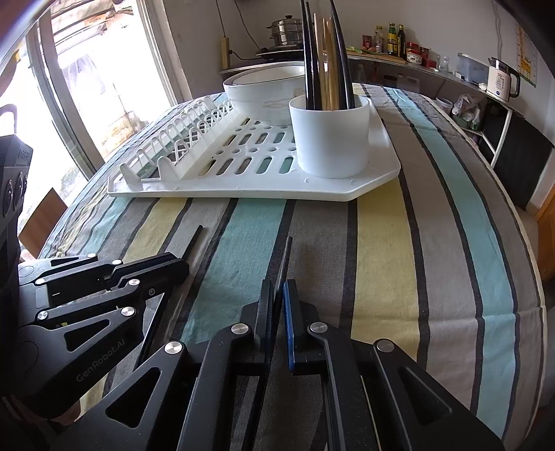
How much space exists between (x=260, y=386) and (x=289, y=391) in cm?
1.6

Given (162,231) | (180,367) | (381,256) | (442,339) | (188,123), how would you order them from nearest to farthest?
(180,367)
(442,339)
(381,256)
(162,231)
(188,123)

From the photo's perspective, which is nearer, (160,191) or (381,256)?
(381,256)

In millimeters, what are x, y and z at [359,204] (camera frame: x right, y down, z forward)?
(69, -24, 166)

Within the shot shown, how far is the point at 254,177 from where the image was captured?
192mm

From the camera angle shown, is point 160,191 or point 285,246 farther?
point 160,191

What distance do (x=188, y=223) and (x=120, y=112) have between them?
391.1 centimetres

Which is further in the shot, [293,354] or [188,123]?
[188,123]

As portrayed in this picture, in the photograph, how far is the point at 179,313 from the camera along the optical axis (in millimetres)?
130

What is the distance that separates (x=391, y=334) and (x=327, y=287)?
1.99 inches

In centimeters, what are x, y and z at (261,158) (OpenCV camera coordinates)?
(-1.5, -7.8, 21.5)

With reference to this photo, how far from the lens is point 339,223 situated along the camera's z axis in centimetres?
15.8

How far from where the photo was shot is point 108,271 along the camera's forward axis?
0.110m

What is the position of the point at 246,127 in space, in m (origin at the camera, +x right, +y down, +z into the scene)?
(-0.043, -0.152, 0.281)

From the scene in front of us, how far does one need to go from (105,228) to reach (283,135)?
0.839ft

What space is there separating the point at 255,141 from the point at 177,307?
0.207m

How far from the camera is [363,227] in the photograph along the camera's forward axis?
0.152 metres

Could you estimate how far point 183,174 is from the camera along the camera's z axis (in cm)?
22.0

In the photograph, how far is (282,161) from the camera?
0.673ft

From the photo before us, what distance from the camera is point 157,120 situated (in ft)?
1.542

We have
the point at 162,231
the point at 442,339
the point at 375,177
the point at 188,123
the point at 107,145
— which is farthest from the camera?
the point at 107,145

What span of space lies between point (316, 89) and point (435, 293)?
194 mm

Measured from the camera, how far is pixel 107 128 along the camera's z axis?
2.351 metres
